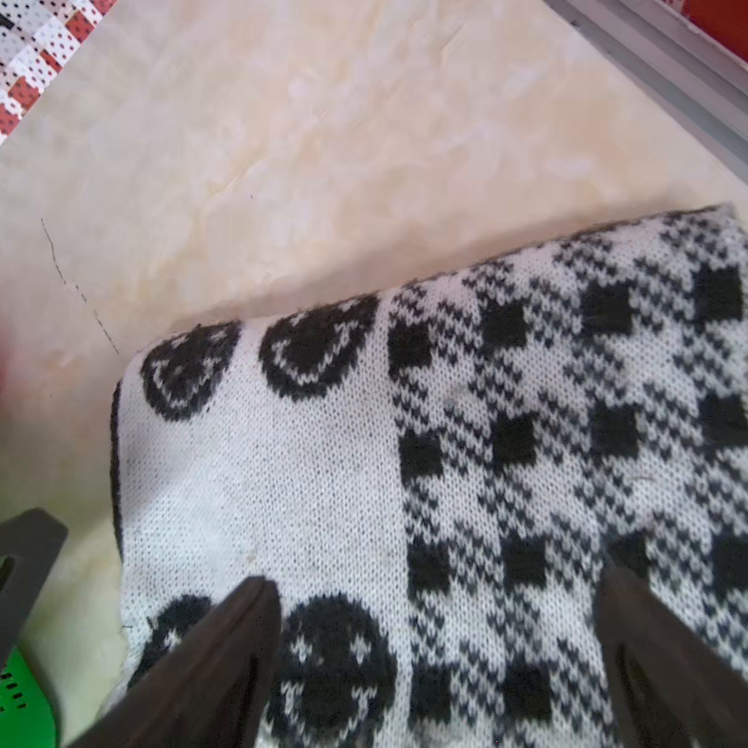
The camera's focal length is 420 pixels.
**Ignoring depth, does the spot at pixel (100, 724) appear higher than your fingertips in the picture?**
Nope.

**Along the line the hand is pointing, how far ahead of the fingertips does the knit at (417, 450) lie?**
Approx. 8.7cm.

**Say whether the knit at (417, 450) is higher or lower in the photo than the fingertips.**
Higher.

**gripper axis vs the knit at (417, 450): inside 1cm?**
Nope.

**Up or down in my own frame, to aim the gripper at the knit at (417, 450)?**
Down.

